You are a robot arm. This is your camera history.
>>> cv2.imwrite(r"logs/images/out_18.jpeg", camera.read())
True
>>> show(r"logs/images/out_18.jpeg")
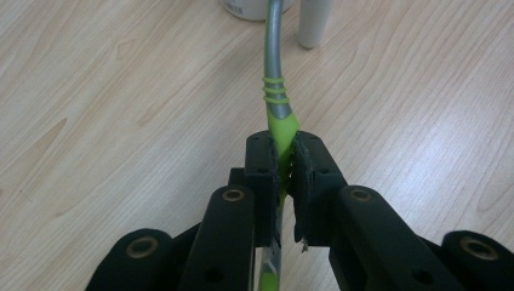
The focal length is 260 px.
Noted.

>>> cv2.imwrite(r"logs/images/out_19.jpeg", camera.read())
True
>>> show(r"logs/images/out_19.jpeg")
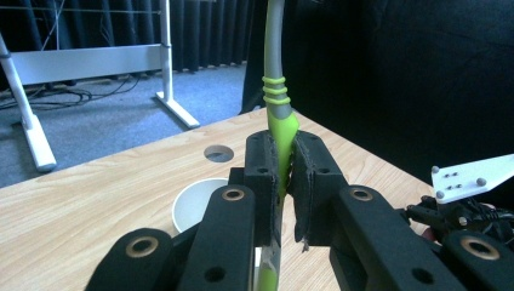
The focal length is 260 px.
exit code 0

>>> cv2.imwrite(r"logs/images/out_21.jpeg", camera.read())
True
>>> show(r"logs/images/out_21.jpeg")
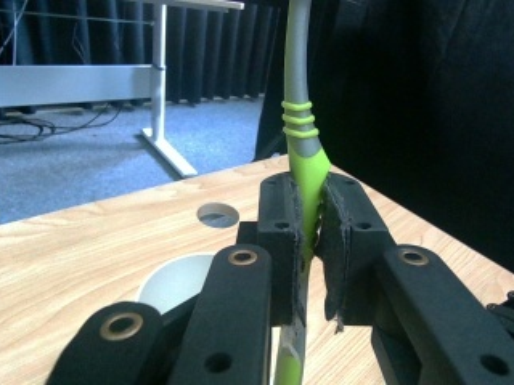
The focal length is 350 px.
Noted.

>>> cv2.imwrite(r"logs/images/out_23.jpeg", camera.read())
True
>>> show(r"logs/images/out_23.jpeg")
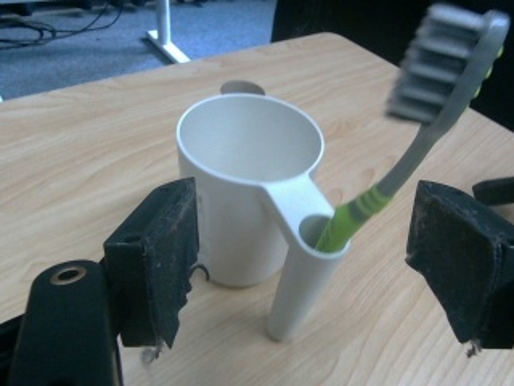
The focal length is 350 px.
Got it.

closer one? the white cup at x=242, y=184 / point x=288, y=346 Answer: The white cup at x=242, y=184
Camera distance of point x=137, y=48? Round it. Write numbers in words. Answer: Sixty-five inches
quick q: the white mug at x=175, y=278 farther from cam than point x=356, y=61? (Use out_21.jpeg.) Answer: No
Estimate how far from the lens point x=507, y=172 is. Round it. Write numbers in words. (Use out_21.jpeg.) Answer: Forty inches
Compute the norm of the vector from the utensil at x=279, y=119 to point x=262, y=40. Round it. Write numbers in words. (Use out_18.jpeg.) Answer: Five inches
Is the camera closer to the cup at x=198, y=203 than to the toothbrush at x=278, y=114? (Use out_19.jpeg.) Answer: No
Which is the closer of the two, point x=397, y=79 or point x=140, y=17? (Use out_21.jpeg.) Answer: Point x=397, y=79
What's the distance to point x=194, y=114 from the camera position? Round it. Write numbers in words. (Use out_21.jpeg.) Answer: Eighty-eight inches
